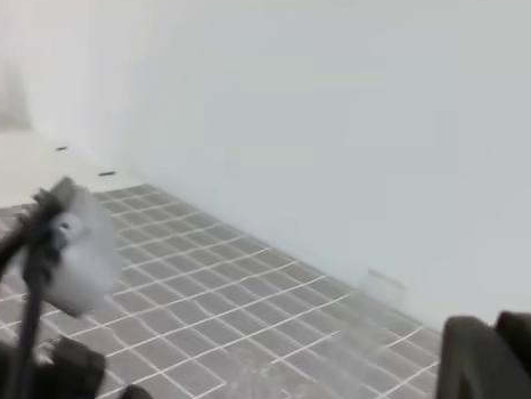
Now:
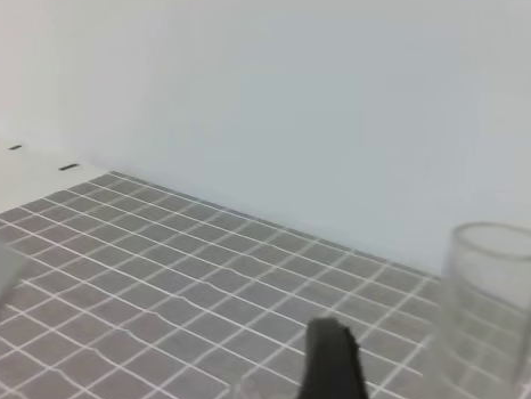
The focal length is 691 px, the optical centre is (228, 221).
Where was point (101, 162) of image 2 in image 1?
[138, 174]
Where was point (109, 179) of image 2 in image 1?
[143, 190]
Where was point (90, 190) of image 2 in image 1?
[123, 197]
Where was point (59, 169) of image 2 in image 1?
[99, 174]
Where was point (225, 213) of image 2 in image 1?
[242, 237]
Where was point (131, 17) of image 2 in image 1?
[191, 47]
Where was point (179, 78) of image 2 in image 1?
[224, 107]
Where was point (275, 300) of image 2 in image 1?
[278, 318]
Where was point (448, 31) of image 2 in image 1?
[473, 103]
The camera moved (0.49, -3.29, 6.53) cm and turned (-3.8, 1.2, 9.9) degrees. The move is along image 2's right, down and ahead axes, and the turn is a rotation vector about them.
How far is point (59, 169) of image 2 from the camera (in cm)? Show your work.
Same point in image 1: (99, 174)
Lens distortion: small
With the camera's turn undone = (99, 174) rotated by (3.8, -1.2, -9.9) degrees = (73, 152)
Parallax in y = 152 − 169 = -17 px
Pixels from centre = 152 − 221 = -69 px
Depth = (focal length × move down − pixels from centre × move ahead) ÷ parallax = (691 × (-3.29) − (-69) × 6.53) ÷ (-17) = (-2273.39 − (-450.57)) ÷ (-17) = -1822.82 ÷ (-17) = 107.2 cm
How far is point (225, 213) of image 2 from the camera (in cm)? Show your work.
Same point in image 1: (242, 237)
Lens distortion: small
With the camera's turn undone = (242, 237) rotated by (3.8, -1.2, -9.9) degrees = (226, 190)
Parallax in y = 190 − 213 = -23 px
Pixels from centre = 190 − 221 = -31 px
Depth = (focal length × move down − pixels from centre × move ahead) ÷ parallax = (691 × (-3.29) − (-31) × 6.53) ÷ (-23) = (-2273.39 − (-202.43)) ÷ (-23) = -2070.96 ÷ (-23) = 90.0 cm
